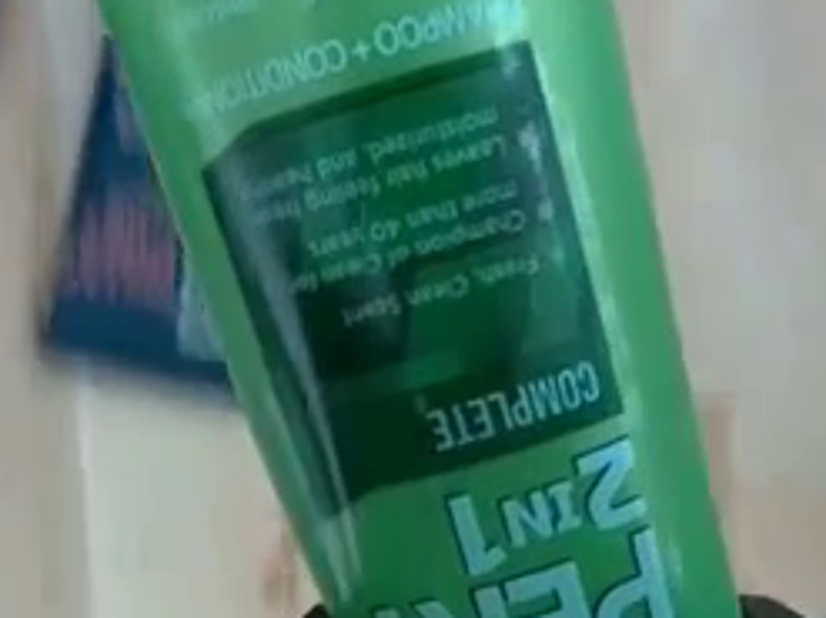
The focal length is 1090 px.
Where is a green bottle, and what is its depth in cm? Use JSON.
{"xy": [359, 25], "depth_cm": 7.6}
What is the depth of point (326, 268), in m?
0.080
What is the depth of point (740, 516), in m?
0.211
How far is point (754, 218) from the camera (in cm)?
21.0
